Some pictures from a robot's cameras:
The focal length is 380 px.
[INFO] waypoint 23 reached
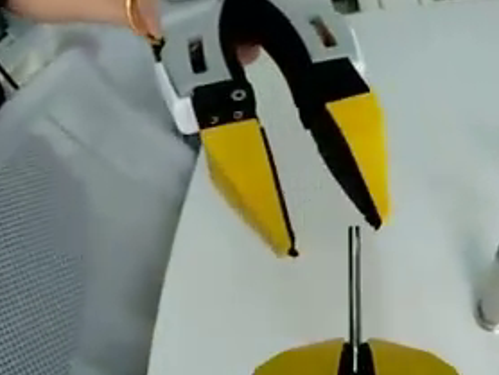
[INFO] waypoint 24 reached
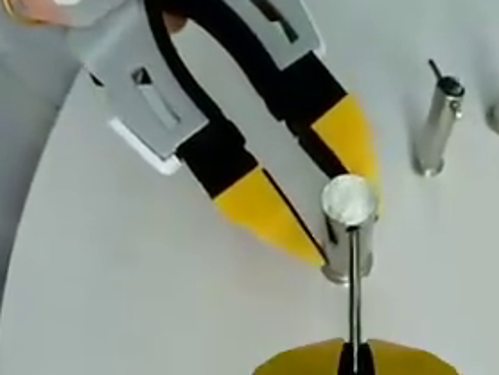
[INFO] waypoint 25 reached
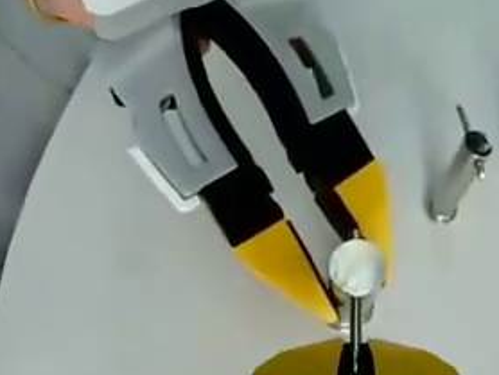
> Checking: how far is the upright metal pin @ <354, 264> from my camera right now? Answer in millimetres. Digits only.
118
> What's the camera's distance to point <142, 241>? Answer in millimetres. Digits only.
208
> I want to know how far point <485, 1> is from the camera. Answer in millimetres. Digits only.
276
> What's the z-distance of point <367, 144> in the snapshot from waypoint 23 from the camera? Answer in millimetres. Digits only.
125
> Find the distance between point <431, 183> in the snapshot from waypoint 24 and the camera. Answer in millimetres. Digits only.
190
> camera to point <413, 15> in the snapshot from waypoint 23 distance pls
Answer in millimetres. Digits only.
450
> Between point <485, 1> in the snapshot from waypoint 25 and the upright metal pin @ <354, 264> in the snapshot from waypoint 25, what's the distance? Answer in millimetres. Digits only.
313
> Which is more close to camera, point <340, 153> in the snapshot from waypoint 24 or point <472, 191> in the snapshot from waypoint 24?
point <340, 153> in the snapshot from waypoint 24
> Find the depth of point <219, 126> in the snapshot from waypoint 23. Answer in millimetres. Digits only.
128
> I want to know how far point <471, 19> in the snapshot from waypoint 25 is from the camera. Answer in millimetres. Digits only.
263
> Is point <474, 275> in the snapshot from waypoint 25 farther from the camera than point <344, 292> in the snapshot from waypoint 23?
no
